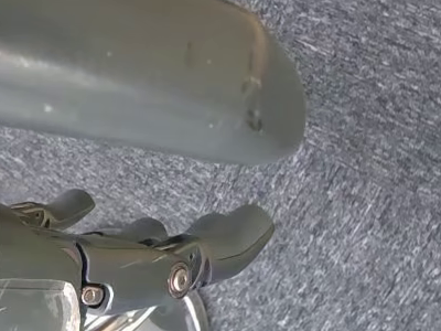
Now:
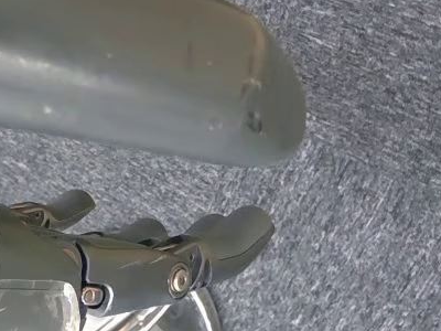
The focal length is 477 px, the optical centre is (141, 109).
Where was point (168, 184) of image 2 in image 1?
[161, 184]
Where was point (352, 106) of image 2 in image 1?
[343, 113]
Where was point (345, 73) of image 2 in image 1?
[338, 80]
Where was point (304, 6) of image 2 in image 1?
[300, 12]
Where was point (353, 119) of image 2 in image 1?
[344, 126]
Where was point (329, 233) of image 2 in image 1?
[317, 237]
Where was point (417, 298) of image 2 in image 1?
[401, 303]
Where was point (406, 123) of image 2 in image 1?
[396, 131]
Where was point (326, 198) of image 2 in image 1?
[316, 202]
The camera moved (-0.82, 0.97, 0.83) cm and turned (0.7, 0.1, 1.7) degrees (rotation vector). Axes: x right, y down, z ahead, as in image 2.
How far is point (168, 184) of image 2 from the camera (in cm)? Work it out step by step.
Same point in image 1: (161, 184)
Lens distortion: small
Without the rotation = (161, 184) rotated by (-0.7, -0.1, -1.7) degrees = (163, 189)
Parallax in x = 163 - 168 = -5 px, too small to triangulate
Estimated depth ≈ 78.0 cm
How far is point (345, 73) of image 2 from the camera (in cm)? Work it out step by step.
Same point in image 1: (338, 80)
Lens distortion: small
Without the rotation = (338, 80) rotated by (-0.7, -0.1, -1.7) degrees = (336, 80)
Parallax in x = 336 - 345 = -9 px, too small to triangulate
Estimated depth ≈ 62.2 cm
